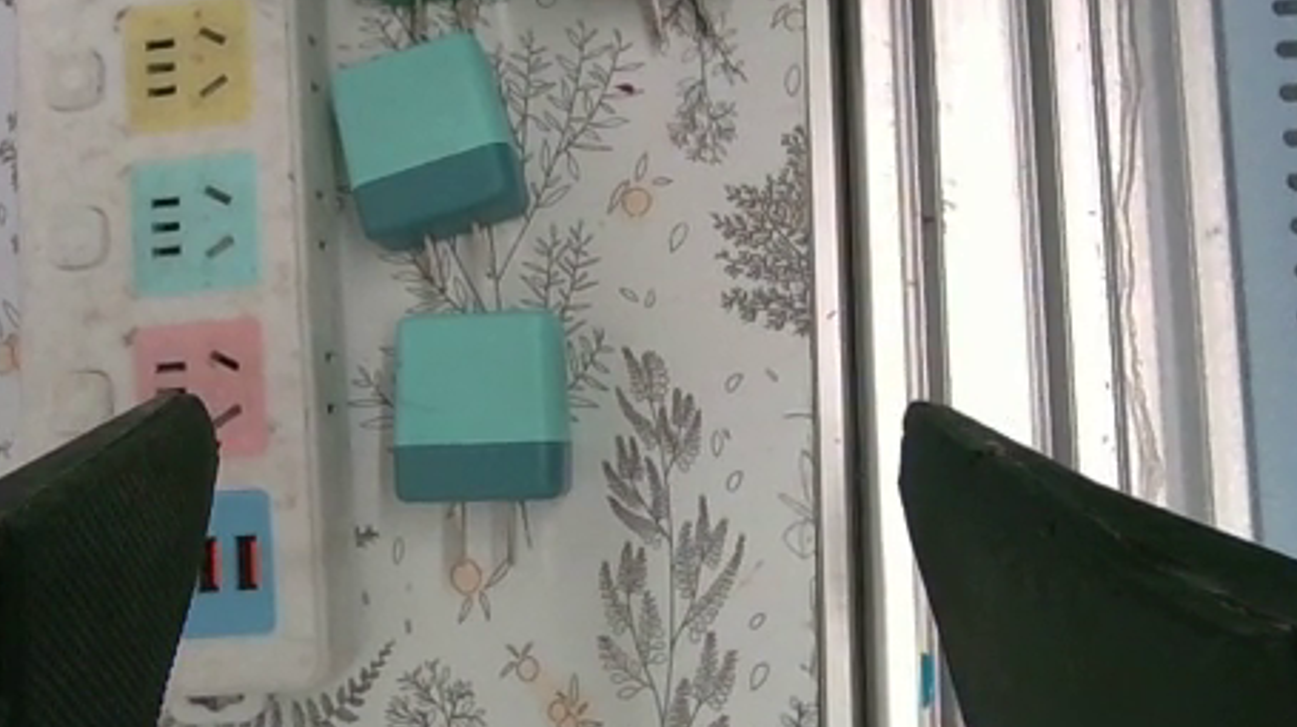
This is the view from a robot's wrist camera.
After rotating the image 360 degrees, does the white socket strip appear to the left of the teal plug?
yes
After an up-down flip of the picture, where would the teal plug sit relative to the white socket strip: right or left?
right
